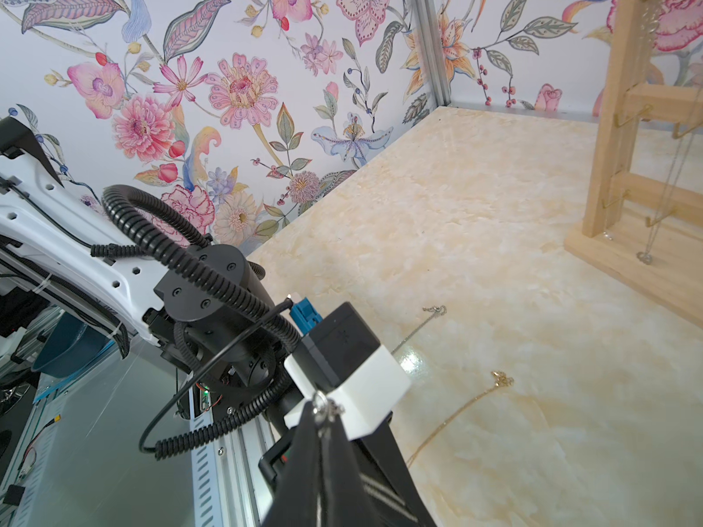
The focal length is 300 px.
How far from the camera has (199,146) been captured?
2.009ft

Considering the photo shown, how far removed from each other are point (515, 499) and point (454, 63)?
822 mm

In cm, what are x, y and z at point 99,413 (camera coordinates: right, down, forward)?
(-52.8, 29.3, 56.8)

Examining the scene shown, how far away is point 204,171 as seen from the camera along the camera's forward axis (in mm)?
638

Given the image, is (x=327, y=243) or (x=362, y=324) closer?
(x=362, y=324)

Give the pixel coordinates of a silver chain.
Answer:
[418, 328]

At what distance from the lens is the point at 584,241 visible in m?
0.411

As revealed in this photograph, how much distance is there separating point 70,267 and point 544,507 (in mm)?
441

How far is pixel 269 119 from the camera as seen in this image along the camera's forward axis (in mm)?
661

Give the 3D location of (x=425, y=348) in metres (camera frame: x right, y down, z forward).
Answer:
(0.096, 0.104, 0.411)

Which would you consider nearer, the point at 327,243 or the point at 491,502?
the point at 491,502

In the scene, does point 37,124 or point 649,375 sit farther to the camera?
point 37,124

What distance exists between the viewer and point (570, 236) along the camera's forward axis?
42.3cm

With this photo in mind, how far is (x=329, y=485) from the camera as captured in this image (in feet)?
0.222

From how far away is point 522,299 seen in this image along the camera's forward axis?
1.331 feet

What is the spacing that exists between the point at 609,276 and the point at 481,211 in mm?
188

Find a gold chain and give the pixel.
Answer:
(454, 415)

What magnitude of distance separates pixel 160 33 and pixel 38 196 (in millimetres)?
462

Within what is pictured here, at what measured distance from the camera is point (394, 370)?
131mm
